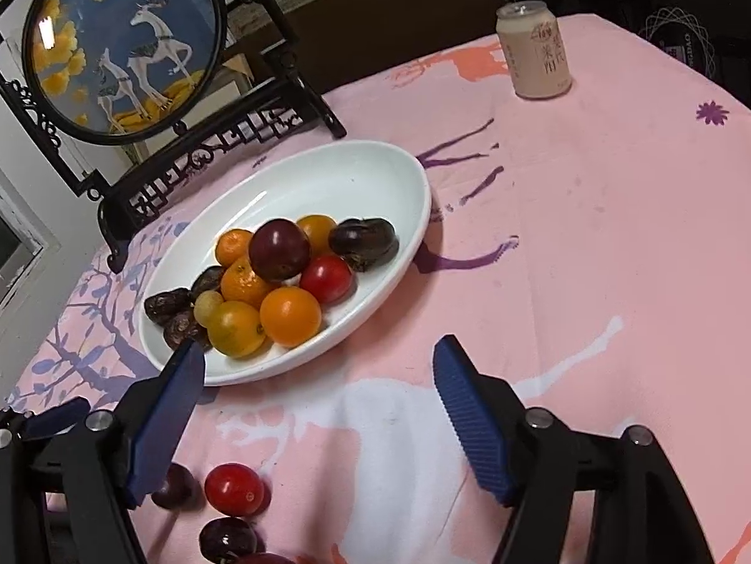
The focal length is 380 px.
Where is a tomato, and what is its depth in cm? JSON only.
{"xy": [328, 278], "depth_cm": 23.4}
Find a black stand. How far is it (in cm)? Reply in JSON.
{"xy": [283, 104], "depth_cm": 51.6}
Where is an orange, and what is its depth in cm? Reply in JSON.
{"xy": [290, 313], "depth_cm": 21.8}
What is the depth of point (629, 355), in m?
0.128
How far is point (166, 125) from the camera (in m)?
0.496
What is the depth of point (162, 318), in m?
0.285
